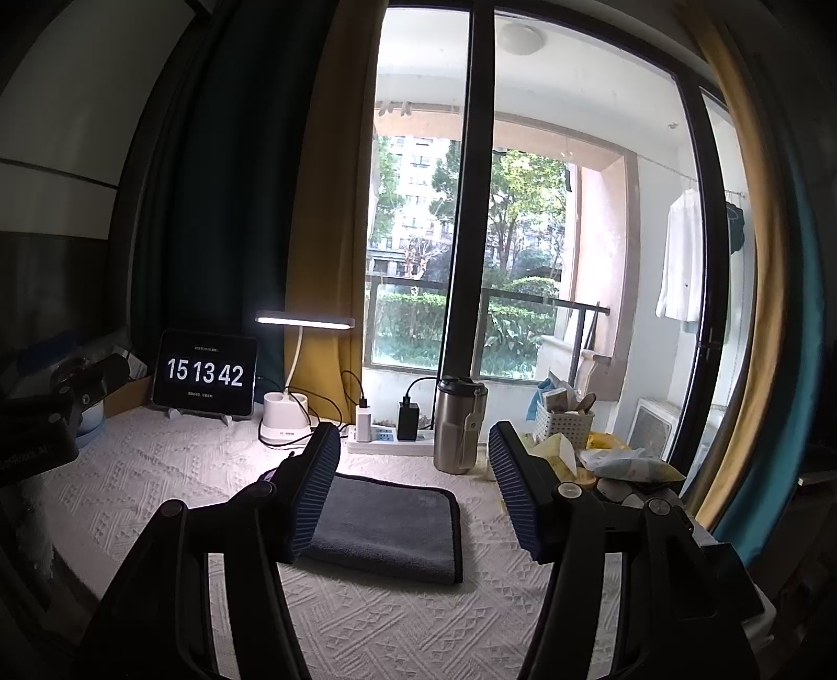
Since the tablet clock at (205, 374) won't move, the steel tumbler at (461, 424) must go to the left in the image to meet it.
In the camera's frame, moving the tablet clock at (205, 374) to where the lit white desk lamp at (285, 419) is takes 200 mm to the right, 84 mm down and 1 mm forward.
